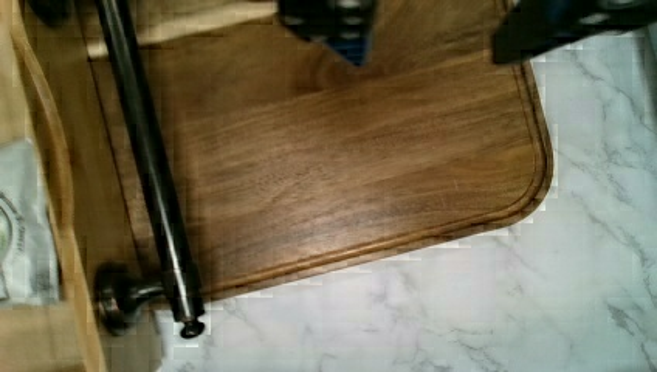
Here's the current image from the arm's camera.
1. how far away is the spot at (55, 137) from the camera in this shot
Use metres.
0.319m or so.
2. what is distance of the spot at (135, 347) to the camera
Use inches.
Roughly 13.8in.
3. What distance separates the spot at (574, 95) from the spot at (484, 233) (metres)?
0.145m
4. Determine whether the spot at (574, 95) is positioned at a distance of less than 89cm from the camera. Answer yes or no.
Yes
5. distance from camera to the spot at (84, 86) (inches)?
Around 14.9in.
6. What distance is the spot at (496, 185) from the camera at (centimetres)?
The depth is 41.0cm.
